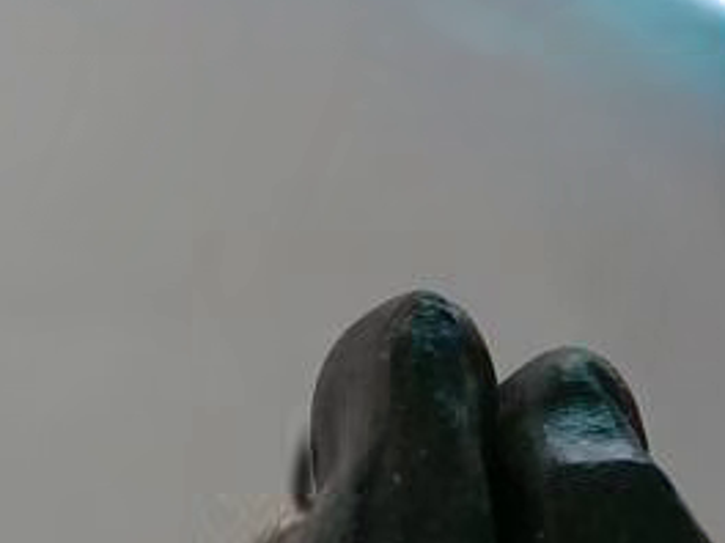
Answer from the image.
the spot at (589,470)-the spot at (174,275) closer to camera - the spot at (589,470)
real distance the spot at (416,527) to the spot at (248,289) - 0.174 m
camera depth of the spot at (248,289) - 0.237 m
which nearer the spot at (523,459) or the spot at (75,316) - the spot at (523,459)
